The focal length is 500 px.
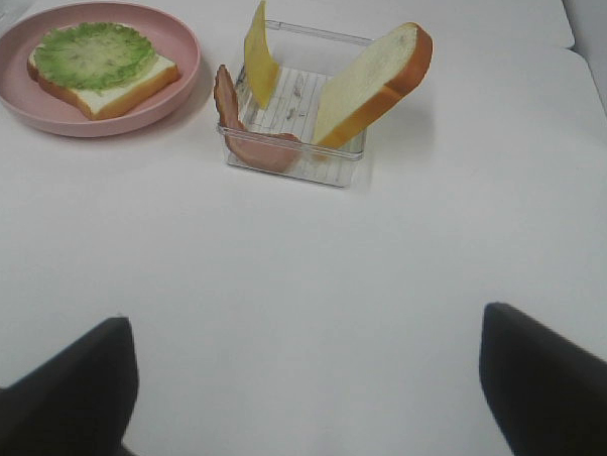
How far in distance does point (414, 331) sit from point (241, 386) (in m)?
0.136

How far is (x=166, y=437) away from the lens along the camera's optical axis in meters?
0.325

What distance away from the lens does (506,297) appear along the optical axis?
41.6 cm

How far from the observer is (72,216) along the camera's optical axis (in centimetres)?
42.2

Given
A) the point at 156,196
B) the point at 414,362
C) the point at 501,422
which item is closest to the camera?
the point at 501,422

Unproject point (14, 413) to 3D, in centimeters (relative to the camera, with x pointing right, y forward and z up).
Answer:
(-4.4, 7.9, -2.8)

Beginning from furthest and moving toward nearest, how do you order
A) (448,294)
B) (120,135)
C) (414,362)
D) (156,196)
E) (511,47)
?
1. (511,47)
2. (120,135)
3. (156,196)
4. (448,294)
5. (414,362)

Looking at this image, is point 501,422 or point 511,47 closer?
point 501,422

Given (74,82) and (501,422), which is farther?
(74,82)

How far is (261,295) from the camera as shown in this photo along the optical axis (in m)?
0.393

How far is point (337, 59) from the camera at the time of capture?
1.850 feet

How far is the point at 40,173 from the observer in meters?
0.447

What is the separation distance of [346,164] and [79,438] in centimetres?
38.9

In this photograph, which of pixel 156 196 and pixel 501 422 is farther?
pixel 156 196

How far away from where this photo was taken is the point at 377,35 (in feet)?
2.096

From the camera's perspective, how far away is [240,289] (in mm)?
395

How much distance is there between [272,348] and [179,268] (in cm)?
9.9

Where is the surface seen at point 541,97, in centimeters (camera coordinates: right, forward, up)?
(27.8, 59.1, 15.3)

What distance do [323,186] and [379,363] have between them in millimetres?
175

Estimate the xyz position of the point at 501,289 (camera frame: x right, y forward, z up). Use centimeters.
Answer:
(16.3, 42.0, -5.0)

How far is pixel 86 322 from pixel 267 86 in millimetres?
304

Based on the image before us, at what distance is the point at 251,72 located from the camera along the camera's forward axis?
1.662 feet

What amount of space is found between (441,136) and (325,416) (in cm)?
31.9
